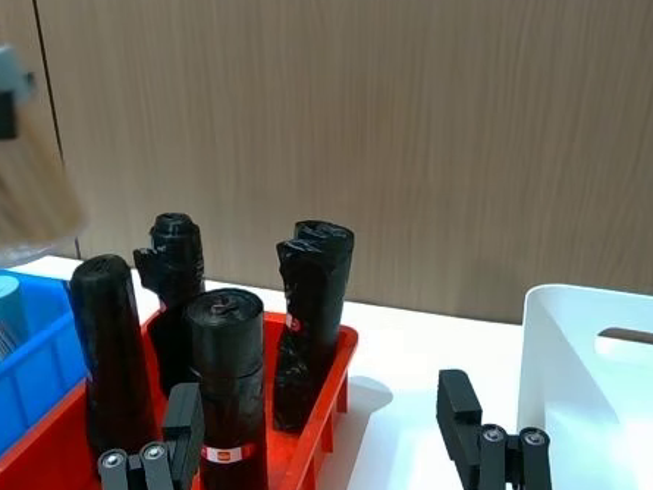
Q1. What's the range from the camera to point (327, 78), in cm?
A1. About 57.0 cm.

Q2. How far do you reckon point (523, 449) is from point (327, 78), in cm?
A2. About 48.1 cm.

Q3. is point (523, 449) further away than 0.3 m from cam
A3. No.

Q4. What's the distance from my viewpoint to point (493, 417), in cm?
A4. About 49.4 cm.

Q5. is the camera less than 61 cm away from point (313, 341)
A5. Yes.

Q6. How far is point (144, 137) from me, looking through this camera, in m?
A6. About 0.656 m.

